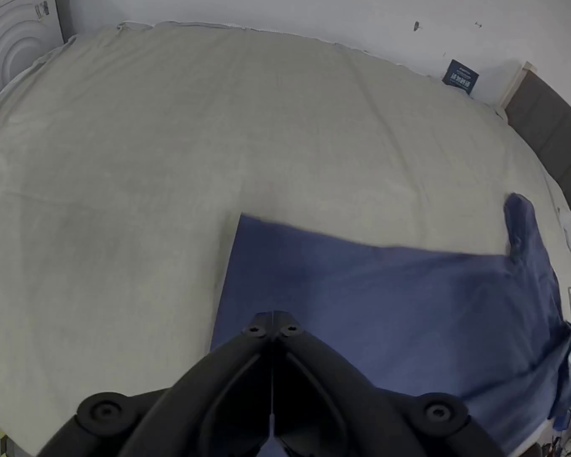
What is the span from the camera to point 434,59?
691 millimetres

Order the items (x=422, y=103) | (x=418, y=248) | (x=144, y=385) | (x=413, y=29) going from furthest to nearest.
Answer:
(x=413, y=29), (x=422, y=103), (x=418, y=248), (x=144, y=385)

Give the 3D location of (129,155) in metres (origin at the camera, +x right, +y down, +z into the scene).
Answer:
(-0.189, -0.085, 0.239)

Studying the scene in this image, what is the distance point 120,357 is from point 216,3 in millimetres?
1037

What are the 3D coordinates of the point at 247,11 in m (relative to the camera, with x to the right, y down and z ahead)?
(-0.126, -0.785, 0.623)

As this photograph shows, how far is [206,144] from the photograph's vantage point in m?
0.268

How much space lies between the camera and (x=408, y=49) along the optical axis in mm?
686

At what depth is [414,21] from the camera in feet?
1.903

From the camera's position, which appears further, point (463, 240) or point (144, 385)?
point (463, 240)

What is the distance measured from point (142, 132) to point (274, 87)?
9.18 inches

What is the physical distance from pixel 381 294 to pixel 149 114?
14.69 inches

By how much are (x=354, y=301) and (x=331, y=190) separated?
0.125 metres

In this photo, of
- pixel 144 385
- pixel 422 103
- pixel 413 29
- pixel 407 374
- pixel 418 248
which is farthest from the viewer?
pixel 413 29

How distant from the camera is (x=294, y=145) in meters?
0.293

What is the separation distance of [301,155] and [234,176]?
9.0 centimetres

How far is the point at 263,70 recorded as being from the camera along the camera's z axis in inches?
15.76

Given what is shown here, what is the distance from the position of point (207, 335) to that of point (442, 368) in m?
0.232

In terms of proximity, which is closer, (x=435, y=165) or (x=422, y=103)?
(x=435, y=165)

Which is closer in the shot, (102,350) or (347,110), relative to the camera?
(102,350)

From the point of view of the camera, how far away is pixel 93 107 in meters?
0.273

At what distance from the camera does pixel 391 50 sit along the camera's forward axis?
27.72 inches

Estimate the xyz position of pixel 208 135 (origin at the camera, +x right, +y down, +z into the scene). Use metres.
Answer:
(-0.097, -0.118, 0.277)

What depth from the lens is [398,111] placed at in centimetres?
41.1
